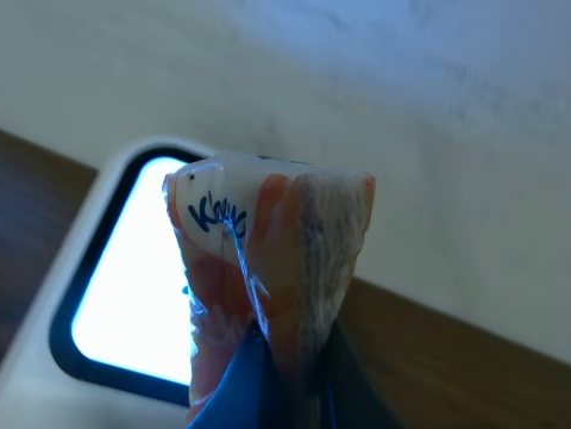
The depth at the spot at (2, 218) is 7.8 inches.
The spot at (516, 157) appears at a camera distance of 6.1 inches.
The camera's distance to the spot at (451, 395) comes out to 9.1 inches.
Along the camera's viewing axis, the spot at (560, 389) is 10.5 inches out.
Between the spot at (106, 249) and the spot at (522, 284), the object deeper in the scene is the spot at (522, 284).
